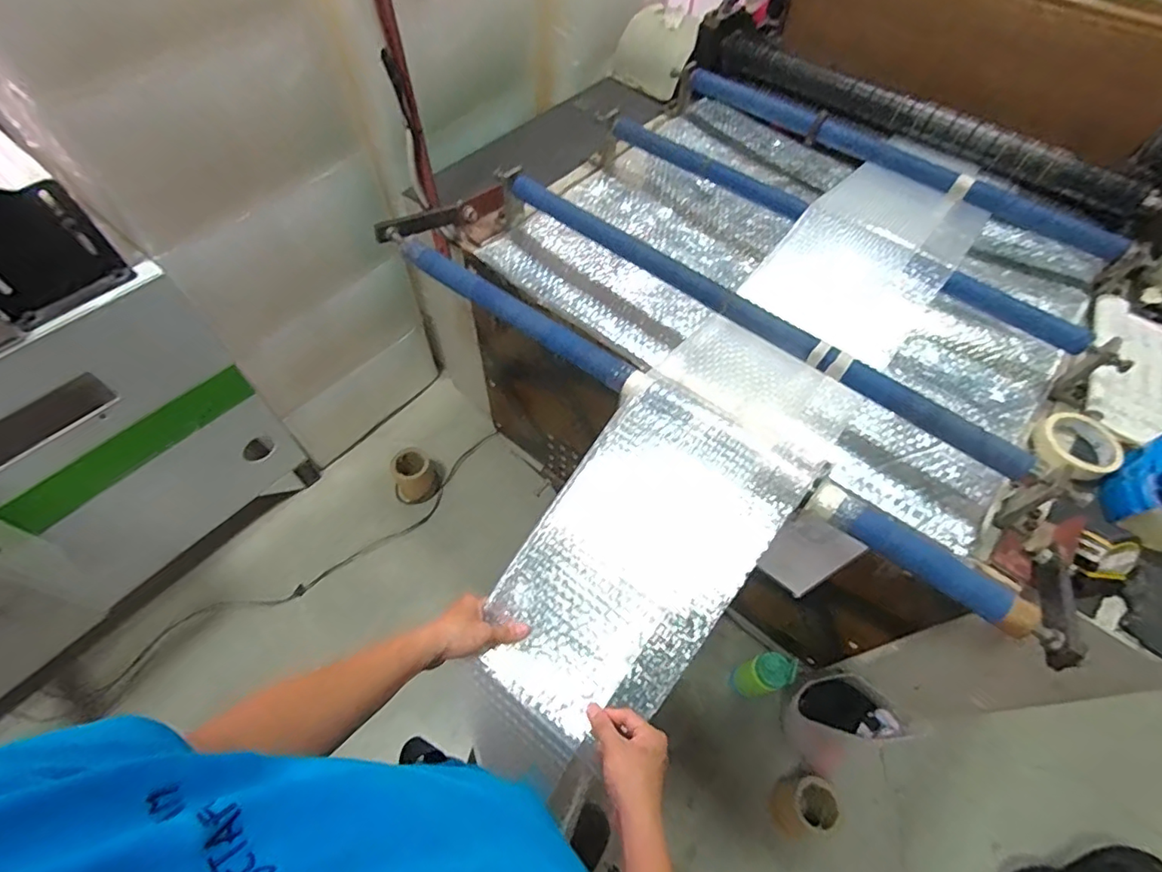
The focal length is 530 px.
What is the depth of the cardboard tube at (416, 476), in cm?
144.8
